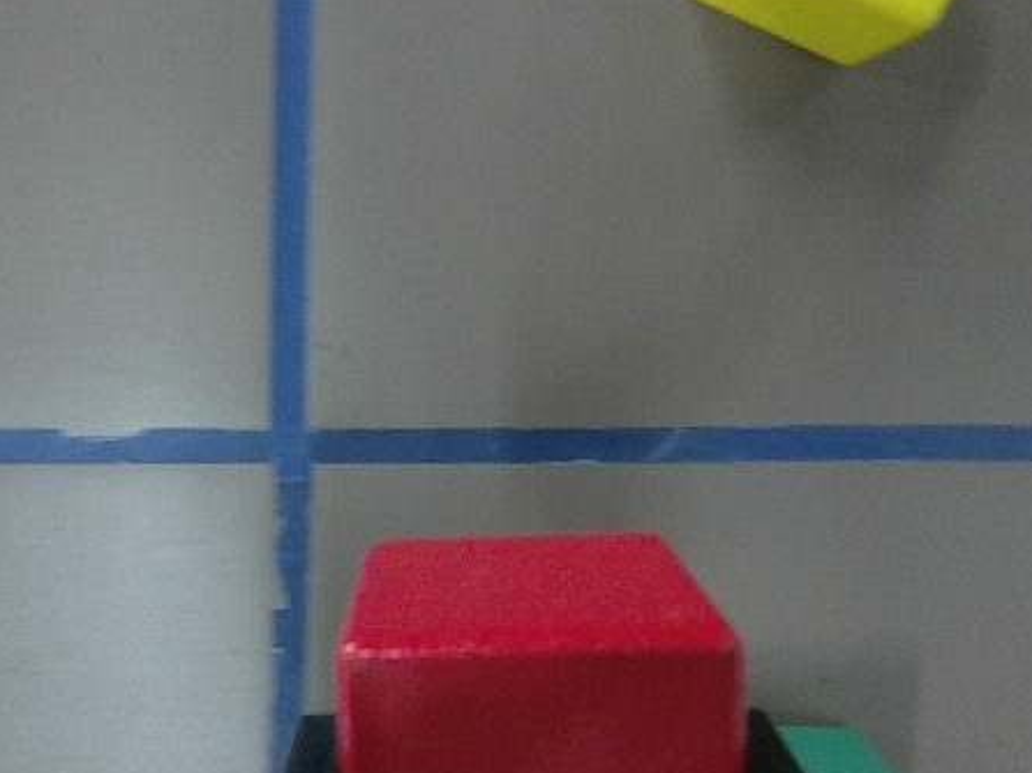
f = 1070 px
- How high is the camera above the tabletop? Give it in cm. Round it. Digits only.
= 29
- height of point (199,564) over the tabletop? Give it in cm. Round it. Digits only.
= 0
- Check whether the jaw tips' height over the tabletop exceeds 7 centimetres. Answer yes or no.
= yes
